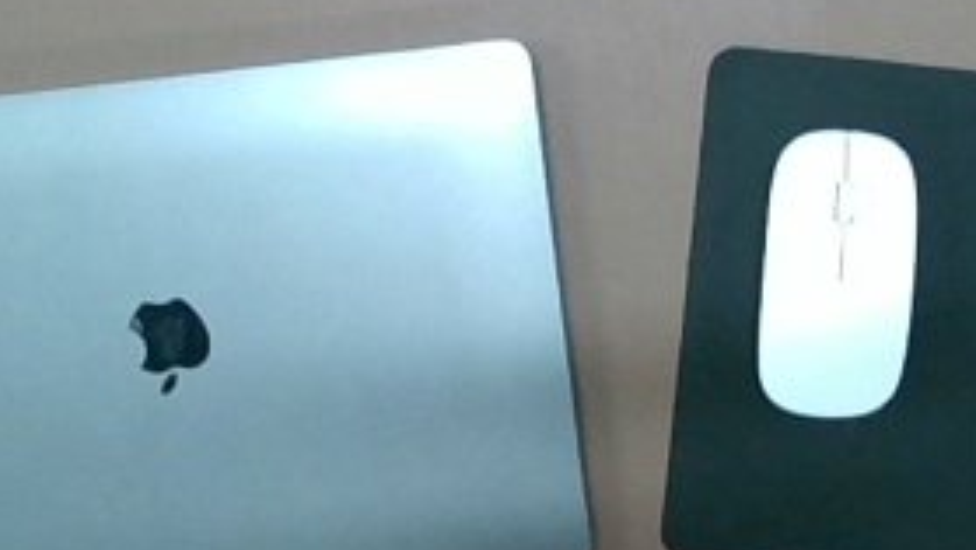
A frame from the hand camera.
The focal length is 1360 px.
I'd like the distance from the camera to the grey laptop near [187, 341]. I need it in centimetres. 52.8 cm or so.
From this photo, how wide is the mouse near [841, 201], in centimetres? Somewhere near 6.0 cm.
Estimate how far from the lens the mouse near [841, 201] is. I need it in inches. 20.9 in from the camera.
